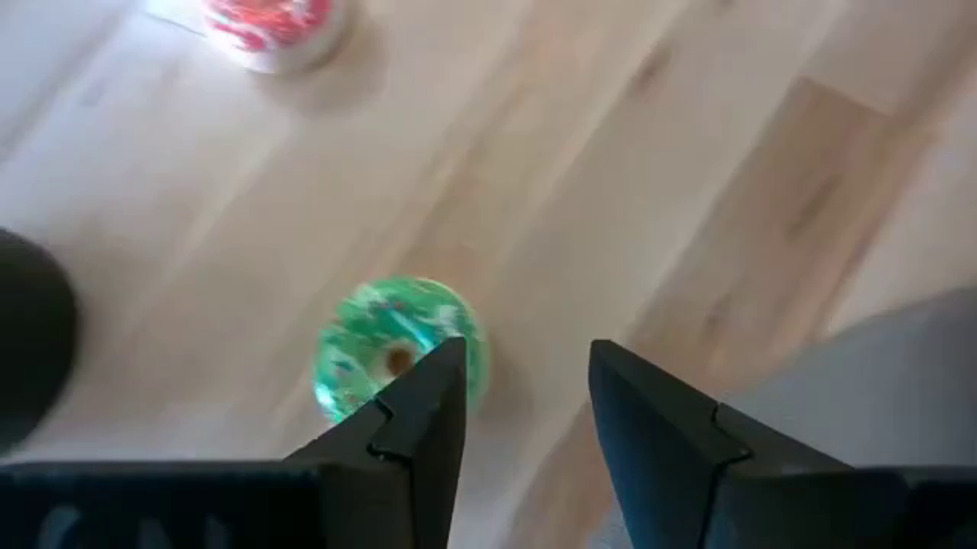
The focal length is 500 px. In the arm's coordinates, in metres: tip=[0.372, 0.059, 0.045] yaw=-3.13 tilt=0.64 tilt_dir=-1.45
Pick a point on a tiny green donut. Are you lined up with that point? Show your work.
Tiny green donut: at (400, 343)
Spot straight below the gripper: (537, 380)
Error right in the picture ~ -0.039 m
Error up in the picture ~ 0.009 m
Picture right, in the arm's axes = (cos(yaw), sin(yaw)) = (cos(-3.13), sin(-3.13)) = (-1.000, -0.012)
Picture up, in the arm's axes = (-sin(yaw), cos(yaw)) = (0.012, -1.000)
Move = error right * picture right + error up * picture up = -0.039 * (-1.000, -0.012) + 0.009 * (0.012, -1.000) = (0.039, -0.009) m
Goal = tip + move = (0.372, 0.059) + (0.039, -0.009) = (0.411, 0.050) m
Distance to move = sqrt(0.039**2 + (-0.009)**2) = 0.040 m
Lined up (within 0.02 m)? 0.040 >= 0.02, so no
